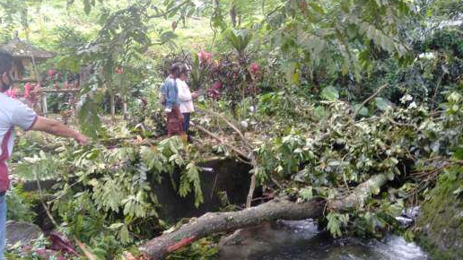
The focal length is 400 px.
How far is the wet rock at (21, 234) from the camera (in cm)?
418.8
